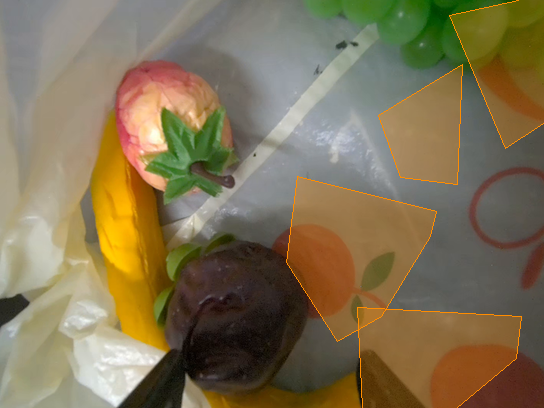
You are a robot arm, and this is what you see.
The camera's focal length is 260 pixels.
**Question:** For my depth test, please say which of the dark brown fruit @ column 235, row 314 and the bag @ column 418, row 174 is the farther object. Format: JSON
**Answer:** {"estimate": "bag"}

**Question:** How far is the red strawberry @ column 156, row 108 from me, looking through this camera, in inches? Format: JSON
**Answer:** {"estimate_in": 4.3}

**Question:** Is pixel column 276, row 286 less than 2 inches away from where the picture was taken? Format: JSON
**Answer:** {"estimate": false}

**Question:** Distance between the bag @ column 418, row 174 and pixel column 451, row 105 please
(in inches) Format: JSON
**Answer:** {"estimate_in": 1.2}

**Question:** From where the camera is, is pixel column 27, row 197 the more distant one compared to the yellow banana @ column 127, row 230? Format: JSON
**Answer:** {"estimate": false}

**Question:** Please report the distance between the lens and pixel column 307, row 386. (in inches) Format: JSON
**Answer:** {"estimate_in": 5.0}

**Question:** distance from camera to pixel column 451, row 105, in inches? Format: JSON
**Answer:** {"estimate_in": 4.6}

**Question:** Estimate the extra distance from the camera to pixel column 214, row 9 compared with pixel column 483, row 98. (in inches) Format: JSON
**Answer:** {"estimate_in": 1.5}

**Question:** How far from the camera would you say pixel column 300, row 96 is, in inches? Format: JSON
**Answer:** {"estimate_in": 5.3}

